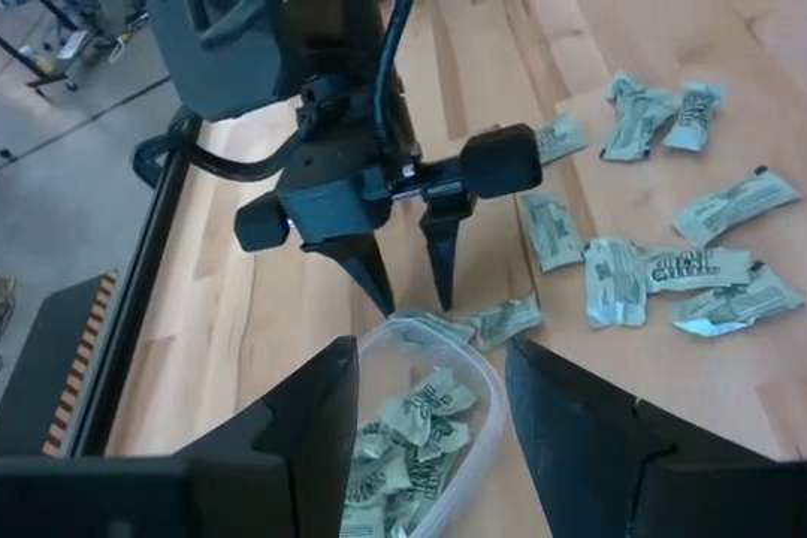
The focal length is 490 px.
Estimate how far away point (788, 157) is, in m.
0.271
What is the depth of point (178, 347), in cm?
41.6
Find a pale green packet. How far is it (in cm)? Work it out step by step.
Pixel: (553, 230)
Edges: (531, 235), (573, 221)
Size in the image = sqrt((573 - 531)^2 + (235 - 221)^2) = 44 px
Real size: about 2.8 cm
Distance from the camera = focal length * real size / size in the image = 490 * 2.8 / 44 = 31.2 cm
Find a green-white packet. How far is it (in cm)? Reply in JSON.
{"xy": [739, 202], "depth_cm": 26.4}
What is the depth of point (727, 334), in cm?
24.0
